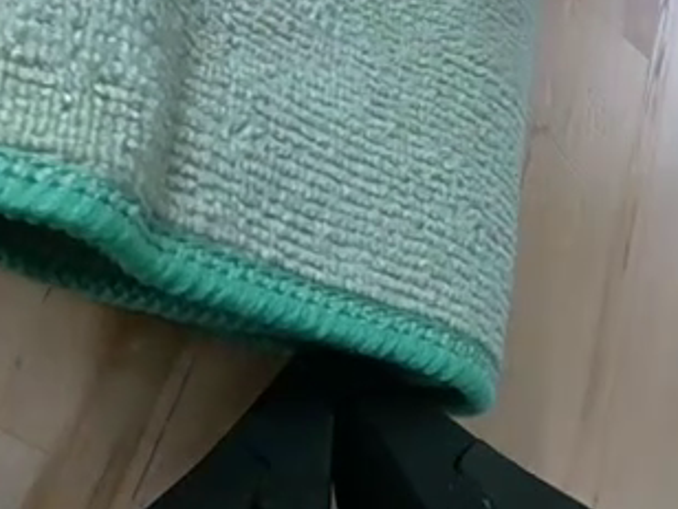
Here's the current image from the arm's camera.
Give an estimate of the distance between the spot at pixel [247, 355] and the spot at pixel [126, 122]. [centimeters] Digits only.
4.4
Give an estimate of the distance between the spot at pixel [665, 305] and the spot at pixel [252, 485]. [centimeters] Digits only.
12.6
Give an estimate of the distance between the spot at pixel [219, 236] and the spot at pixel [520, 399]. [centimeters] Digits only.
7.6
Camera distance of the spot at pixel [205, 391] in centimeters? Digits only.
9.9
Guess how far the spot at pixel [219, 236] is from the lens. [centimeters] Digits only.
7.7
